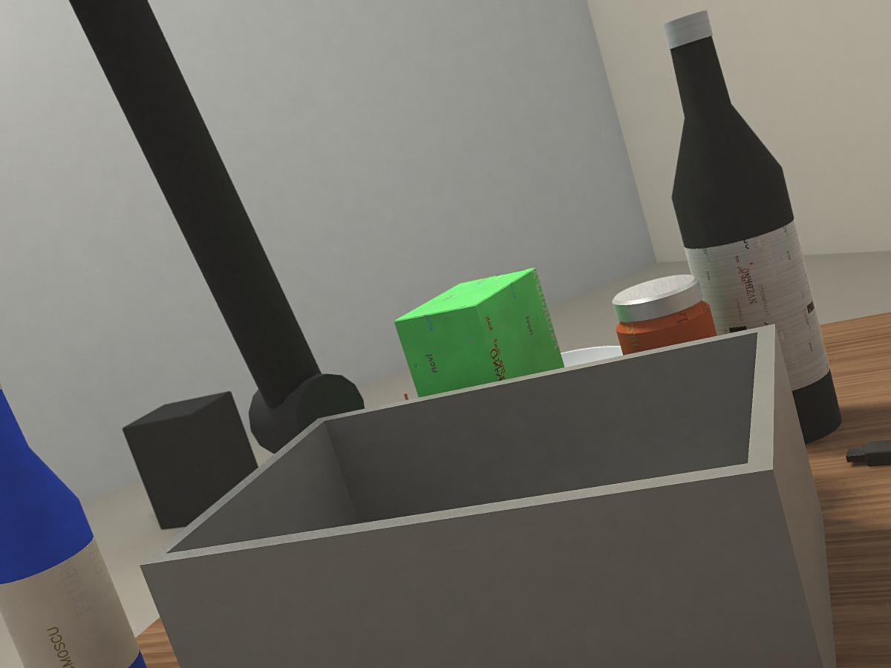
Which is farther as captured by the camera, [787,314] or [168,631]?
[787,314]

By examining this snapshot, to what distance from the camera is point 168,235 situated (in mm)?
3815

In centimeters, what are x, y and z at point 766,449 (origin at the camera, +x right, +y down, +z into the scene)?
(12.5, 4.5, 37.4)

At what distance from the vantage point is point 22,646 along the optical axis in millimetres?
533

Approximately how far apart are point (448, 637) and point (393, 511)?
222mm

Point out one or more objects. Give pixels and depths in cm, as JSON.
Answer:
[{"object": "bottle", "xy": [744, 226], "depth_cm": 63.6}]

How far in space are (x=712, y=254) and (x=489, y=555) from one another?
0.330m

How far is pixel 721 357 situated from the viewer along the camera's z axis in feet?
1.778

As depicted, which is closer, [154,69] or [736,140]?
[736,140]

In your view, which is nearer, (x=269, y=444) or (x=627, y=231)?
(x=269, y=444)

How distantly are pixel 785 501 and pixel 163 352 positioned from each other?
3.669 meters

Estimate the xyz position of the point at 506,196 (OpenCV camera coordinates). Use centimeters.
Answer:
(28.4, -64.6, 450.3)

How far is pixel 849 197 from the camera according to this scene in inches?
147.82

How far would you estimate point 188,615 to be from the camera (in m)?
0.468

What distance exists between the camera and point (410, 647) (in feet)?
1.413

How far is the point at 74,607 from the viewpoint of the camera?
53.2cm

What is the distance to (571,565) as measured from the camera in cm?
39.3

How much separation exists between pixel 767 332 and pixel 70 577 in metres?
0.407
